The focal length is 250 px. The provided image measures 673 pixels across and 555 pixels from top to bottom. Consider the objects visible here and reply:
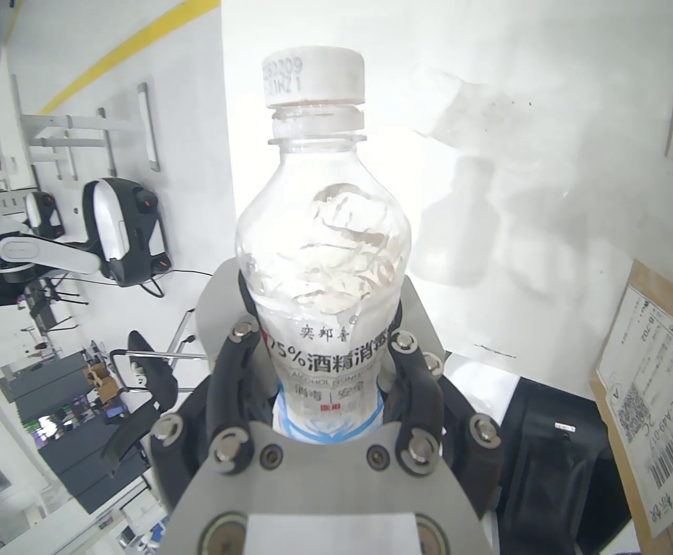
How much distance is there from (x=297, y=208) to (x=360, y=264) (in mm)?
25

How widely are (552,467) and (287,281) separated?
2.752ft

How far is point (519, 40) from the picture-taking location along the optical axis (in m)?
0.160

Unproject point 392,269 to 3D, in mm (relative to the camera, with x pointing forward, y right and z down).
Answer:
(83, 21, -4)

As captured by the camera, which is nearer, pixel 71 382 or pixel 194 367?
pixel 194 367

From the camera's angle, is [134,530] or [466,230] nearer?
[466,230]

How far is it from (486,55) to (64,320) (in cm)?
642.4

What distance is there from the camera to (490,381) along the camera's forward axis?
515 millimetres

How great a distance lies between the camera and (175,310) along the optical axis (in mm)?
1947

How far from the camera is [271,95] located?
0.069m

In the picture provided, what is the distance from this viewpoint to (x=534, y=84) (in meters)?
0.165

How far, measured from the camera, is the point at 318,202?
0.235 feet

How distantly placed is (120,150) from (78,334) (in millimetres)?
4680

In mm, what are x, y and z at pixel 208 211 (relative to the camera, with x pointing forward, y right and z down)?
(1370, -660, -381)

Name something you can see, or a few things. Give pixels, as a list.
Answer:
- clear bottle (321, 235)

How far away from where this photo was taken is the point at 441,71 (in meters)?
0.193

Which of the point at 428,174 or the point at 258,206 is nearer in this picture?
the point at 258,206

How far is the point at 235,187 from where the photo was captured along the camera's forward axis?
358mm
